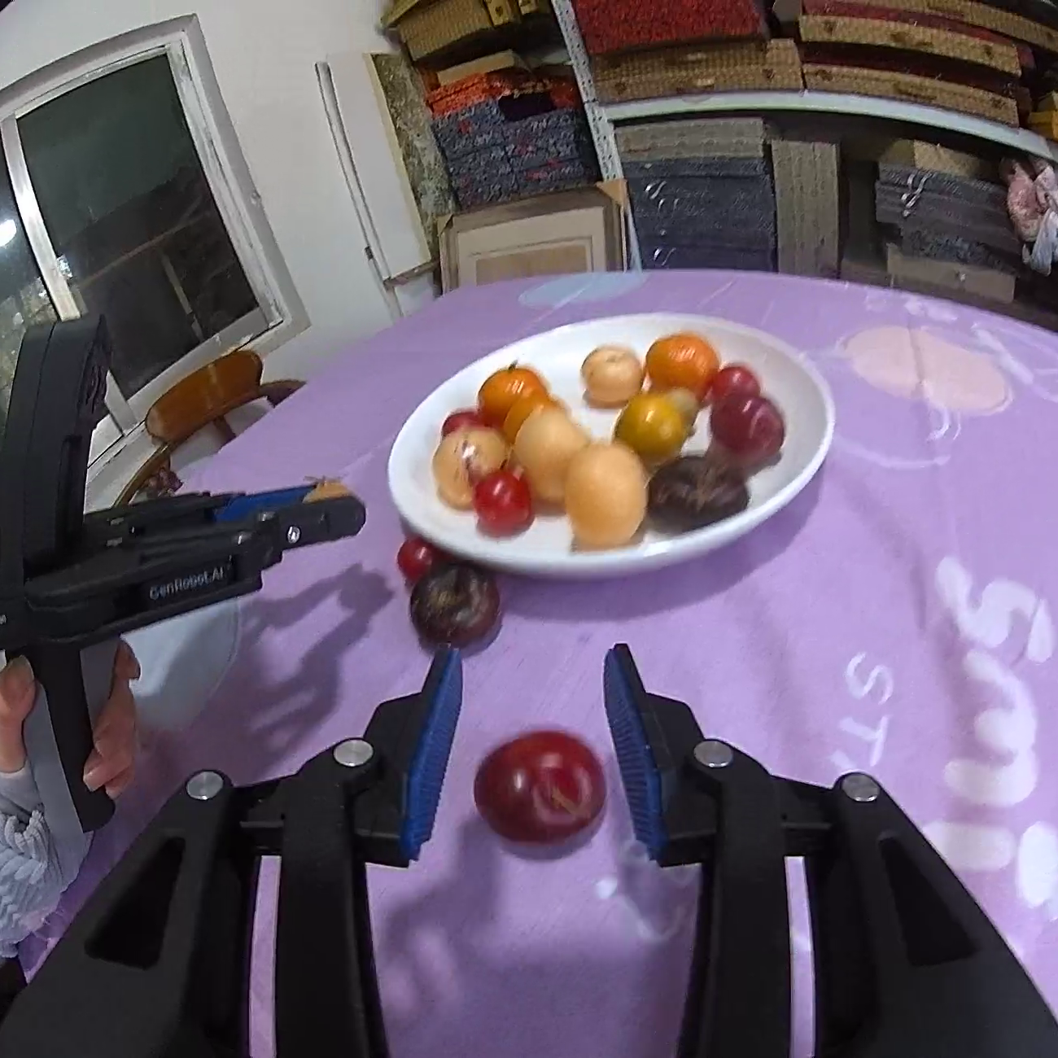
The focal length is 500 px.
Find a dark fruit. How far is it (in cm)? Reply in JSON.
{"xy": [455, 608], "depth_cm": 21.2}
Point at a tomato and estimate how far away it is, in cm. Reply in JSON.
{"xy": [504, 509], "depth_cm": 24.2}
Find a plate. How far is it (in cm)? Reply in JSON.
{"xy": [414, 487], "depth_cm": 27.5}
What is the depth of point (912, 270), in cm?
78.2
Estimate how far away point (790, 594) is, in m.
0.197
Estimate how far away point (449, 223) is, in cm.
139.2
